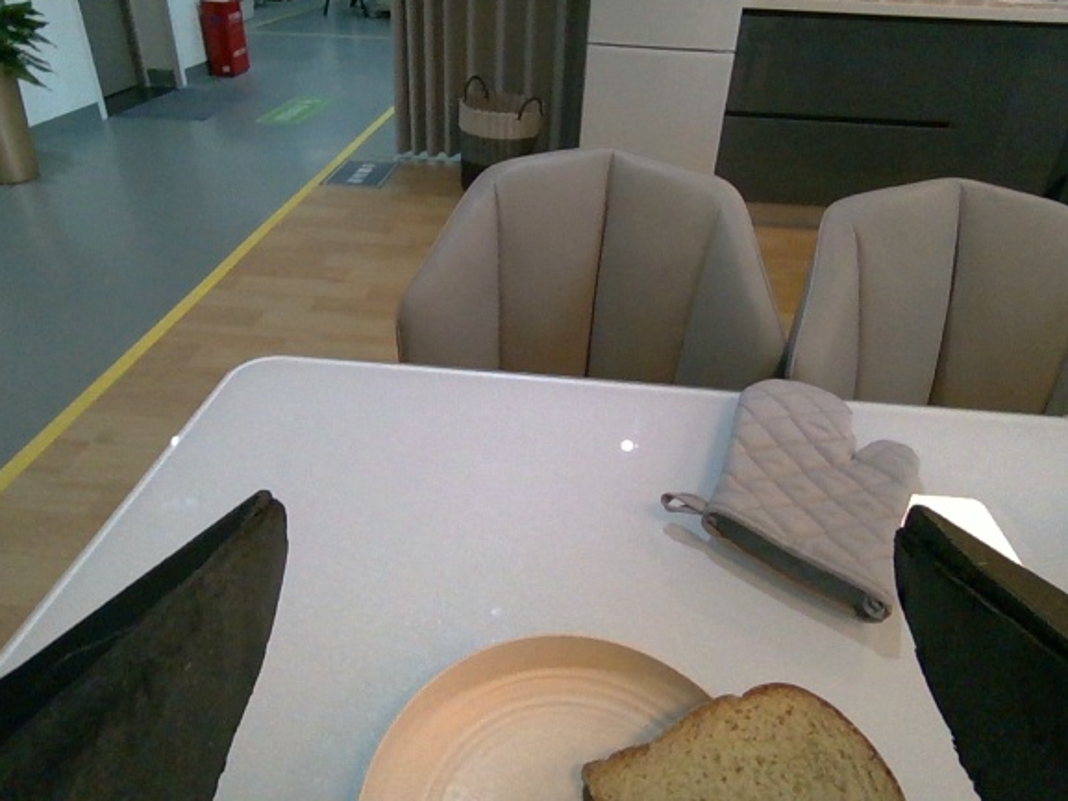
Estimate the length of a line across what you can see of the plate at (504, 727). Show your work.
Real span ≈ 16.5 cm
Edges: (397, 717), (678, 717)
Apparent span = 678 − 397 = 281 px
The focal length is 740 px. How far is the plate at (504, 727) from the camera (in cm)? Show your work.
Depth = focal length × real span ÷ apparent span = 740 × 16.5 ÷ 281 = 43.5 cm
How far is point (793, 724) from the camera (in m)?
0.40
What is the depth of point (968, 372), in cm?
89.8
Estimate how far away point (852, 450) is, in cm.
64.6
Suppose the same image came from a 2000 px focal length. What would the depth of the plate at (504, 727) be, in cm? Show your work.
Depth = focal length × real span ÷ apparent span = 2000 × 16.5 ÷ 281 = 117.4 cm
